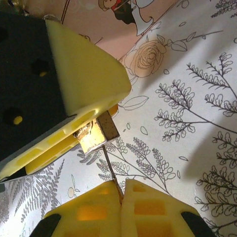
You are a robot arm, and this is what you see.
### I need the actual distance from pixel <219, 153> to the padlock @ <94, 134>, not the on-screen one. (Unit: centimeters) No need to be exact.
6 centimeters

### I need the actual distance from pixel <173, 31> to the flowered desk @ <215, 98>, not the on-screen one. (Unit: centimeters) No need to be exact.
5 centimeters

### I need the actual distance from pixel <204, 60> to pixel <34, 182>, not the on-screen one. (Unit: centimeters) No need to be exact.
19 centimeters

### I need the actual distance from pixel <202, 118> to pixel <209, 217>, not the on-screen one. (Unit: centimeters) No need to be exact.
4 centimeters

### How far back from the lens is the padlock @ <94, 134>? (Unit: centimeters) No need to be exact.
9 centimeters

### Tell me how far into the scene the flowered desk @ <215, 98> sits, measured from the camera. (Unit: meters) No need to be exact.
0.09 meters

